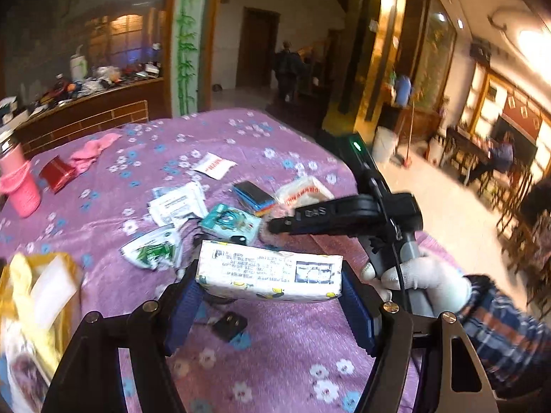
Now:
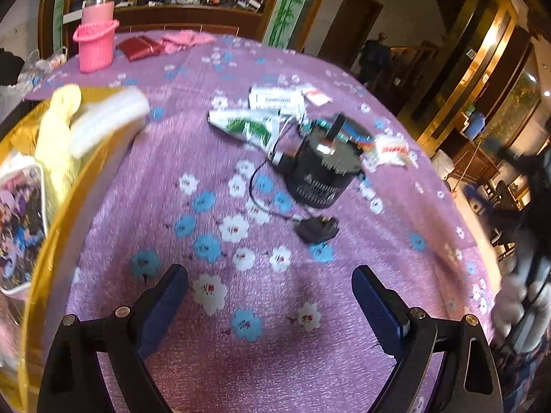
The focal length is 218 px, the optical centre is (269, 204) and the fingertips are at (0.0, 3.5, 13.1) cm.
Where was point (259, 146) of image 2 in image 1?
[168, 264]
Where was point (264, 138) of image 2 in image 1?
[169, 255]
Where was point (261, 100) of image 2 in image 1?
[161, 209]
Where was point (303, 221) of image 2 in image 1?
[218, 321]
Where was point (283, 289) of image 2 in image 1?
[216, 379]
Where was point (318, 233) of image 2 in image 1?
[227, 331]
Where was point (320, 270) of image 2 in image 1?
[242, 356]
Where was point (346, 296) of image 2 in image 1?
[270, 368]
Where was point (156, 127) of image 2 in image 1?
[90, 278]
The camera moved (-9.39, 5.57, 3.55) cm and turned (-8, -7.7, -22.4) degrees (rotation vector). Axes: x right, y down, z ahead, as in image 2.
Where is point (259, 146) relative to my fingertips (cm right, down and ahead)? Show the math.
In image 1: (168, 264)
Lens distortion: too large to triangulate
Estimated depth ~ 23.0 cm
Right of the camera ~ -1.0 cm
Down from the camera ~ -6.3 cm
Offset = (right, down, depth) - fingertips = (-1.0, -6.3, 23.0) - (0.0, 3.5, 13.1) = (-1.0, -9.8, 9.9) cm
Would the fingertips close on that exact spot? no
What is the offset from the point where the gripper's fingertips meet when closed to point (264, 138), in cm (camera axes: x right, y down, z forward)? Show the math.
In image 1: (169, 255)
Lens distortion: too large to triangulate
Estimated depth ~ 23.2 cm
Right of the camera ~ -0.5 cm
Down from the camera ~ -7.3 cm
Offset = (right, down, depth) - fingertips = (-0.5, -7.3, 23.2) - (0.0, 3.5, 13.1) = (-0.5, -10.8, 10.1) cm
Would the fingertips close on that exact spot? no
